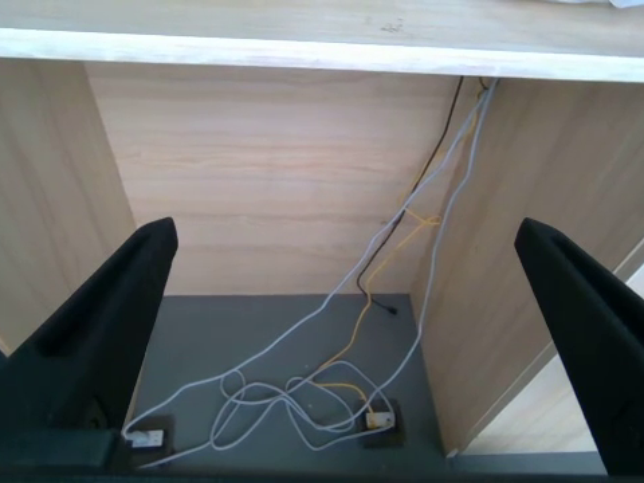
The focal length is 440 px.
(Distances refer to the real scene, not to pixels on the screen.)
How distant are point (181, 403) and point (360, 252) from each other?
0.61 meters

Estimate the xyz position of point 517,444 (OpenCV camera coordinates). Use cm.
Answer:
(43.8, 45.6, 100.9)

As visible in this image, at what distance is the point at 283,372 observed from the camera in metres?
1.22

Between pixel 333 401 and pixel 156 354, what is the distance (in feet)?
1.65

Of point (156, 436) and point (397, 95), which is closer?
point (397, 95)

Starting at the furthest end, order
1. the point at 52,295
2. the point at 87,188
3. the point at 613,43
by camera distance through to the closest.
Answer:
the point at 87,188 → the point at 52,295 → the point at 613,43

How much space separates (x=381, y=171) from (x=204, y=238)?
19.24 inches

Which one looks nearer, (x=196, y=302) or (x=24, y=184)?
(x=24, y=184)

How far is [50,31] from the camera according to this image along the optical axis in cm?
25.4

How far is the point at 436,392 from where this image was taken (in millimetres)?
1177

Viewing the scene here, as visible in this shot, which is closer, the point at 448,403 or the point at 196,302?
the point at 448,403

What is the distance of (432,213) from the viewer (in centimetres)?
115.0

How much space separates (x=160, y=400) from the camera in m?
1.15

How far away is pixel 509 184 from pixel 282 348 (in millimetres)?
744

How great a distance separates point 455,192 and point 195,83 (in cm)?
61.3

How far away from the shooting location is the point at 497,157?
87.5cm

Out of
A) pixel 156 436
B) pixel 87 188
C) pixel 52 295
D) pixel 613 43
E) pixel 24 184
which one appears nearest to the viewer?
pixel 613 43

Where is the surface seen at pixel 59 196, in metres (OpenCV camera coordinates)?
(-0.427, -0.073, 0.735)

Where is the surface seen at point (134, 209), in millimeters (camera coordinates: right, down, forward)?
(-454, -75, 1098)

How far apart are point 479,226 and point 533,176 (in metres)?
0.20

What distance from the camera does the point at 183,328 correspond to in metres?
1.29

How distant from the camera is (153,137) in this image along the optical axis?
0.95 meters

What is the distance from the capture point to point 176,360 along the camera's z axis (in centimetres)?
122.3
